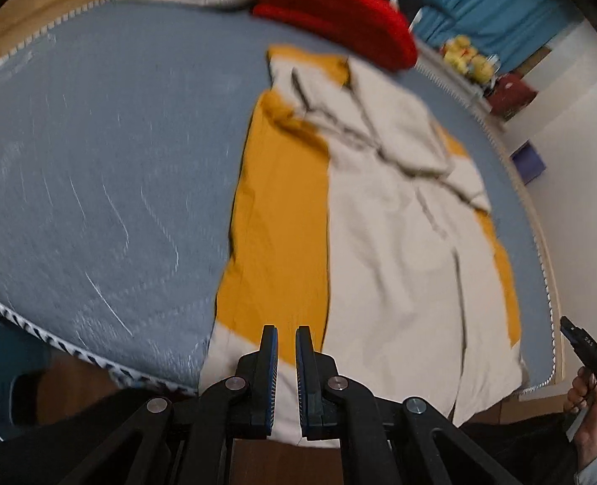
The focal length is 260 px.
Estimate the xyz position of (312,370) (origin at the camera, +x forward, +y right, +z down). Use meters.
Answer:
(0.085, 0.006, 0.046)

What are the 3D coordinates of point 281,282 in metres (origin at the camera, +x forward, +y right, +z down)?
(0.228, -0.015, 0.036)

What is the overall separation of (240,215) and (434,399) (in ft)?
1.016

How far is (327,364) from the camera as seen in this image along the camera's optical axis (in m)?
0.092

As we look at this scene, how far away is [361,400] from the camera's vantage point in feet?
0.221

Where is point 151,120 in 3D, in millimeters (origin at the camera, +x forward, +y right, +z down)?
(269, -187, -163)

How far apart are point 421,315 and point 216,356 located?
0.766ft

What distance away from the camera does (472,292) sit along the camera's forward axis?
0.346m

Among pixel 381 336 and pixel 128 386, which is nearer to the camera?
pixel 128 386

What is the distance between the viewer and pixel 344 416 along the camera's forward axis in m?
0.064

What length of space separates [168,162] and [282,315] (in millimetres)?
205

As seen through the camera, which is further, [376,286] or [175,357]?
[376,286]

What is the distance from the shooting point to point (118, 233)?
200mm

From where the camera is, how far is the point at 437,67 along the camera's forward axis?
1.027 m

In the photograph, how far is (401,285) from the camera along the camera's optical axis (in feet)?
0.926

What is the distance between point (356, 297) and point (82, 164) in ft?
1.115

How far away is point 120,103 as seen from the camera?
10.29 inches

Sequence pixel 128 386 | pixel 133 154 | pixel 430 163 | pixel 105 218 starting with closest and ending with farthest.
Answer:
pixel 128 386
pixel 105 218
pixel 133 154
pixel 430 163

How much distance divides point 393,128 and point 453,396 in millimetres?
443

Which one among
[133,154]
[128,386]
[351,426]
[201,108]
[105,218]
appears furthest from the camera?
[201,108]

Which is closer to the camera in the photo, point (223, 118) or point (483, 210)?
point (223, 118)

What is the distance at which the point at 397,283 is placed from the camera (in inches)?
11.09

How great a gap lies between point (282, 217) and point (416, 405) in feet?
0.712
